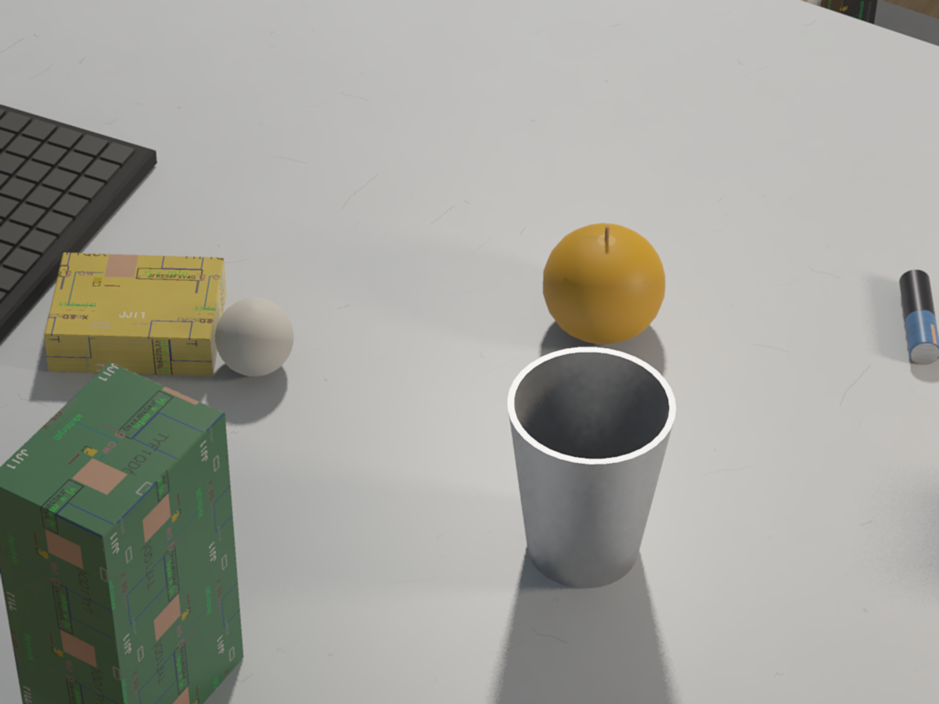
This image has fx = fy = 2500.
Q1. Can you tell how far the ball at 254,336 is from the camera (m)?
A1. 1.42

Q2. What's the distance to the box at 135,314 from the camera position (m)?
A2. 1.44

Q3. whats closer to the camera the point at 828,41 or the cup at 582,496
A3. cup at 582,496

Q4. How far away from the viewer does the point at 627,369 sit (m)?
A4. 1.31

